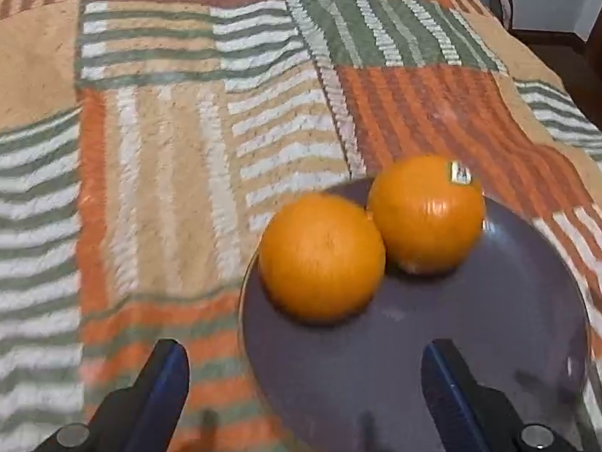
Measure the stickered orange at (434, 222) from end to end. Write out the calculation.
Actual size ≈ 6.5 cm
Edge pixels: (408, 159), (453, 268)
Size in the image = √((453 − 408)² + (268 − 159)²) = 118 px
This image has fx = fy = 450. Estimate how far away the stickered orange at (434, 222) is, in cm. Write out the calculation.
Depth = focal length × actual size / size in the image = 450 × 6.5 / 118 = 24.8 cm
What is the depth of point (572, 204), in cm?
29.9
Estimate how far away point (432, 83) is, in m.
0.369
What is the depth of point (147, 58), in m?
0.336
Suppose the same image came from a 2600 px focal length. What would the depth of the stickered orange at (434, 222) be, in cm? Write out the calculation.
Depth = focal length × actual size / size in the image = 2600 × 6.5 / 118 = 143.2 cm
